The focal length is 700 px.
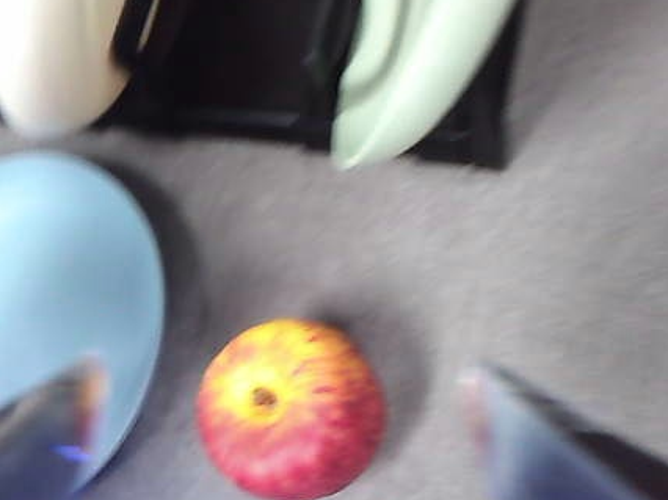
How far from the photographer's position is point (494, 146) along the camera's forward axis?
311 millimetres

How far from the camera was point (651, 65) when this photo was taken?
0.33 m

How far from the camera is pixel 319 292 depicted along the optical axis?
337 millimetres

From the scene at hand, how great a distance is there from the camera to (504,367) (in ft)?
1.00

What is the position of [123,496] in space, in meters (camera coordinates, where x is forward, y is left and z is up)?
(0.334, 0.100, -0.117)

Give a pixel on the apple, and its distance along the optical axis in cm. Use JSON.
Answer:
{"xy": [292, 408], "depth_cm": 25.7}

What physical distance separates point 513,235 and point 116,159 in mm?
222

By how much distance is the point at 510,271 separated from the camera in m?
0.32

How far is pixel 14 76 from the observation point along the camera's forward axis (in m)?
0.27

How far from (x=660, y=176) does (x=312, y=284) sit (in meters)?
0.16

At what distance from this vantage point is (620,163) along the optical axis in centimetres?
31.6

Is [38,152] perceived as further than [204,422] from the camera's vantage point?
Yes

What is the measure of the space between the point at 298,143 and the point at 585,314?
15.8 cm

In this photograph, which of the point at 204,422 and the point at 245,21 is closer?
the point at 204,422

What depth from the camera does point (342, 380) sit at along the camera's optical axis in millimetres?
260

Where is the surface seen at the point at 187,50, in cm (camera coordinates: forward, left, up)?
(38.6, 8.1, 11.1)

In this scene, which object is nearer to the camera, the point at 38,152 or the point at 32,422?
the point at 32,422

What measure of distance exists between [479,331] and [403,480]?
0.232ft
